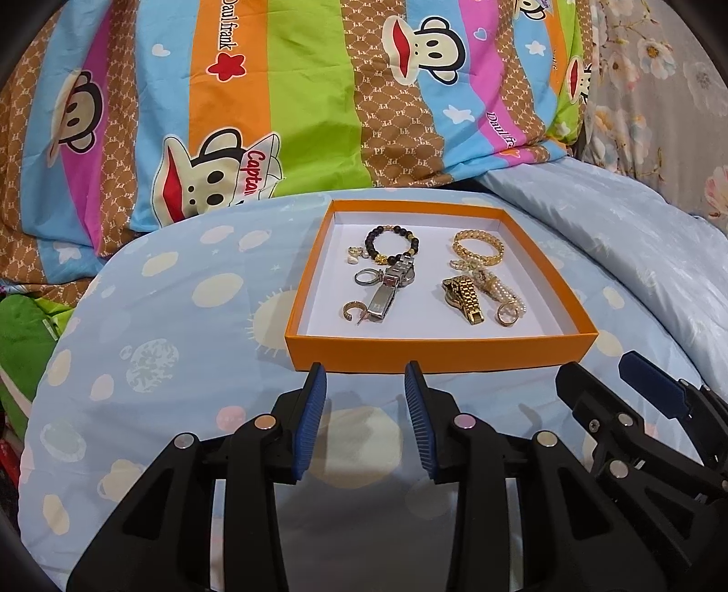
### Is the point at (143, 153) more in the foreground than the point at (578, 320)? (yes/no)
No.

### Out of the point at (362, 332) and the point at (216, 83), which one is the farther away?
The point at (216, 83).

### How far off is the point at (295, 404) from whoever took this picture? No need to be exact.
9 centimetres.

### Depth check: which is nearer the camera, the point at (530, 278) or the point at (468, 244)?
The point at (530, 278).

